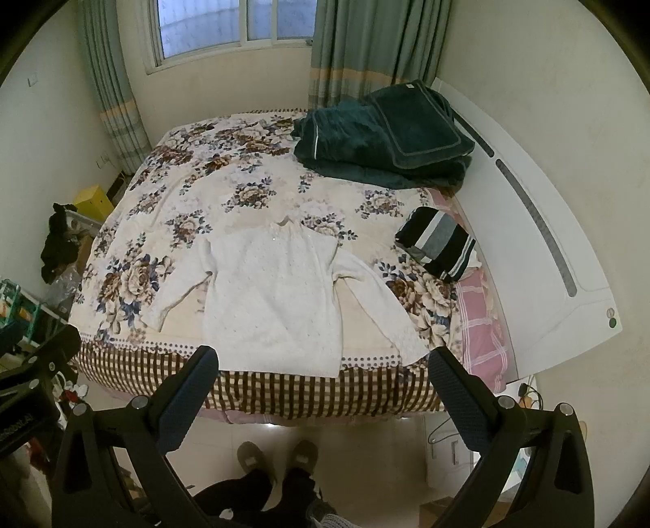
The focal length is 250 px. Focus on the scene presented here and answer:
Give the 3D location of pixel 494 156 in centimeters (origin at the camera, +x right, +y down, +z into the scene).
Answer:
(79.7, -54.5, 87.1)

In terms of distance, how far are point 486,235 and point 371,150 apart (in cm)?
66.1

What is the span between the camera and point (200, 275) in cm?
79.8

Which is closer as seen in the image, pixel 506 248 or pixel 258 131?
pixel 506 248

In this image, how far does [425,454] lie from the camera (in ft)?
2.945

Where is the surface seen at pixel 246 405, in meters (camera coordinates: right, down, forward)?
(-0.234, 0.397, 0.633)

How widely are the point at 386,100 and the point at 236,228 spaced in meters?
1.027

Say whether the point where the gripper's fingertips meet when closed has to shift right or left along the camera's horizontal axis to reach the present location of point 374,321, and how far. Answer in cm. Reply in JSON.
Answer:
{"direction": "right", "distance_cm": 15.5}

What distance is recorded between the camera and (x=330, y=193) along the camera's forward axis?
1055mm

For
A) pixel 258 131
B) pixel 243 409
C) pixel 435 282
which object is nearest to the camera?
pixel 243 409

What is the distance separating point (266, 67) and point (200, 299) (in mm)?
1663

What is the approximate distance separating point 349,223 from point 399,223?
219mm

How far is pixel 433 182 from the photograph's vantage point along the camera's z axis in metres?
1.078

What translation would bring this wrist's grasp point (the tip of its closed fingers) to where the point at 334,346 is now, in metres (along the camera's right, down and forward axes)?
(0.026, 0.182, 0.576)

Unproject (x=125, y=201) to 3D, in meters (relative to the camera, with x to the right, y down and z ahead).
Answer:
(-1.086, -0.388, 0.978)

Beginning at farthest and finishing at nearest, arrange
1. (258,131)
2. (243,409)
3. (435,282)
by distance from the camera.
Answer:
1. (258,131)
2. (435,282)
3. (243,409)

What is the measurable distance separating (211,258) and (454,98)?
1601 millimetres

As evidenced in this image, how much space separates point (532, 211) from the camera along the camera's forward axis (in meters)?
0.693

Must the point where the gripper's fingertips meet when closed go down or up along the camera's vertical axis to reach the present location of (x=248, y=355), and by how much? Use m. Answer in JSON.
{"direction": "down", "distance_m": 0.207}

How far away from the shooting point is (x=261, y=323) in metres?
0.726

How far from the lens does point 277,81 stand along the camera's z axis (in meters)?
1.397

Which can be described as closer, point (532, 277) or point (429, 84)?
point (532, 277)

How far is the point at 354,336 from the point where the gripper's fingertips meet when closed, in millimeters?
631

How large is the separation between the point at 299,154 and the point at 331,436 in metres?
1.331

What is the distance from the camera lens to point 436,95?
1.072 metres

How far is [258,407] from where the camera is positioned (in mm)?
636

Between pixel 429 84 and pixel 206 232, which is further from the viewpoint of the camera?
pixel 429 84
